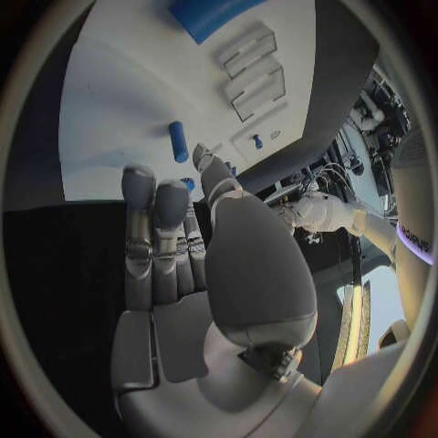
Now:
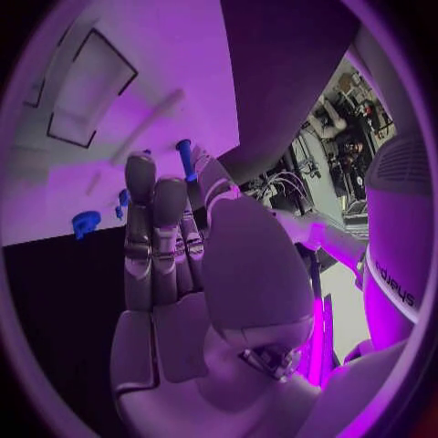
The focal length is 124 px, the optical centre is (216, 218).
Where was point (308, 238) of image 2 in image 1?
[352, 224]
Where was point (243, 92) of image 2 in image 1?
[312, 103]
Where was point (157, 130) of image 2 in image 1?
[267, 121]
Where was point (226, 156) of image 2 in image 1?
[291, 146]
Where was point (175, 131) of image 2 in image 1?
[274, 124]
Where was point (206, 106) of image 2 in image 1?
[293, 111]
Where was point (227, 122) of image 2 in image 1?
[299, 121]
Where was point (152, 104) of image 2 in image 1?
[272, 106]
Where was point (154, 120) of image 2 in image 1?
[268, 115]
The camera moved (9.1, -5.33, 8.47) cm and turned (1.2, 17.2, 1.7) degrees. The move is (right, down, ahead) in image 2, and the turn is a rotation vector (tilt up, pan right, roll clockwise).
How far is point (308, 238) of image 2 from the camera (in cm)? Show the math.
In image 1: (352, 224)
Lens distortion: too large to triangulate
Depth ≈ 40.8 cm
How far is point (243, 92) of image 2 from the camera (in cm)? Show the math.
In image 1: (312, 103)
Lens distortion: too large to triangulate
Depth ≈ 12.1 cm
